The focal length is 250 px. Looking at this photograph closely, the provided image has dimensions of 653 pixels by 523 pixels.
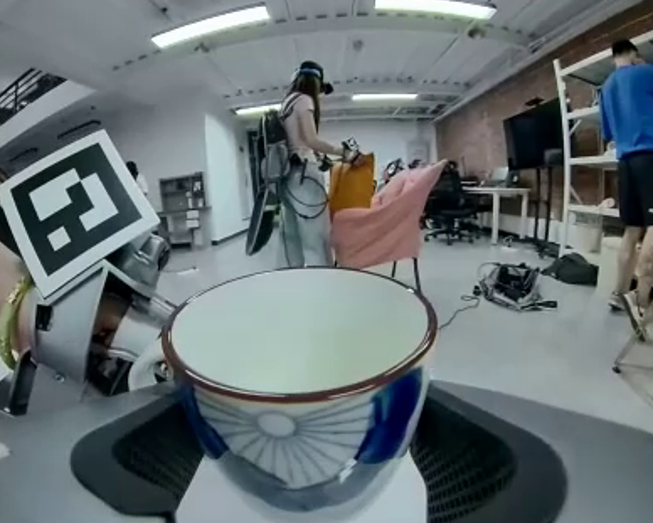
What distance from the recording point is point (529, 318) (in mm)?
1239

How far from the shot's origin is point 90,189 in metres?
0.09

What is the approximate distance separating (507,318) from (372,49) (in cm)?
393.2

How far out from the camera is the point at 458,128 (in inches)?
188.63

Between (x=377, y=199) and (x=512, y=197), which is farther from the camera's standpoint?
(x=512, y=197)

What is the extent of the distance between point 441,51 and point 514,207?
2.60 m

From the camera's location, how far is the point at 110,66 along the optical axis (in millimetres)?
2238

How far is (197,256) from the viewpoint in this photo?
329.0cm

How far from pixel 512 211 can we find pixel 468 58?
253.7cm

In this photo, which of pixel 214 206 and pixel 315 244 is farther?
pixel 214 206

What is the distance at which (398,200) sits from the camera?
1.34 m

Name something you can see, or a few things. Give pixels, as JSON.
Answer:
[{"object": "cup", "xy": [303, 374]}]

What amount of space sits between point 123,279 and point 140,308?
0.063ft

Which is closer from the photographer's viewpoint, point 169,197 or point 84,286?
point 84,286

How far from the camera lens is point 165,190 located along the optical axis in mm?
3869

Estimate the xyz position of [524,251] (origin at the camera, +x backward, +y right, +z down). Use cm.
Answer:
(-266.5, 236.1, -11.2)

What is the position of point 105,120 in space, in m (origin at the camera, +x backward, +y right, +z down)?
(-3.399, -4.113, -2.683)

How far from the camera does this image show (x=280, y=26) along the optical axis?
90.38 inches
